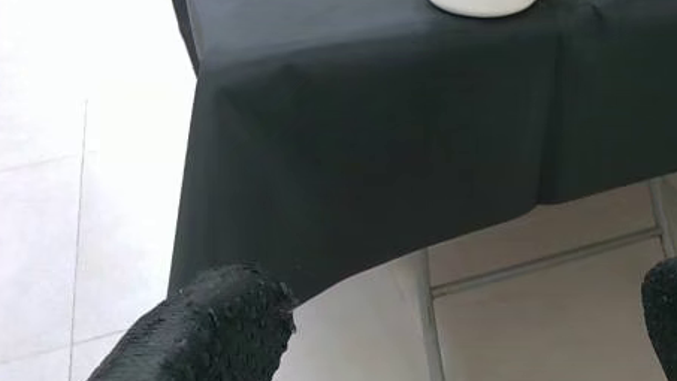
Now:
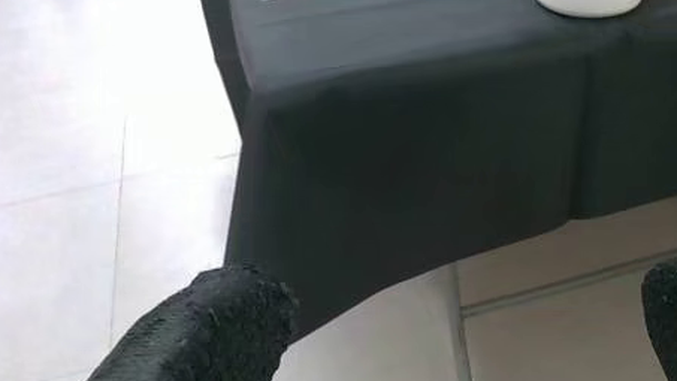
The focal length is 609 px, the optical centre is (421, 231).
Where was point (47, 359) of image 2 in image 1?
[5, 339]
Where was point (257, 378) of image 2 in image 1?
on the gripper
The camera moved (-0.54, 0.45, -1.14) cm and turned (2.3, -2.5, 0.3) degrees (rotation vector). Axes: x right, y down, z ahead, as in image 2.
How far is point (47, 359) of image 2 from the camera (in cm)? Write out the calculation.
In image 1: (5, 339)
Lens distortion: small
Without the rotation = (5, 339) rotated by (-2.3, 2.5, -0.3) degrees = (40, 363)
Parallax in x = 40 - 47 = -7 px, too small to triangulate
Estimated depth ~ 106.2 cm
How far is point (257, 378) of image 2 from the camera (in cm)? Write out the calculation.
In image 1: it moves with the camera, so can't triangulate
Estimated depth ~ 8.9 cm
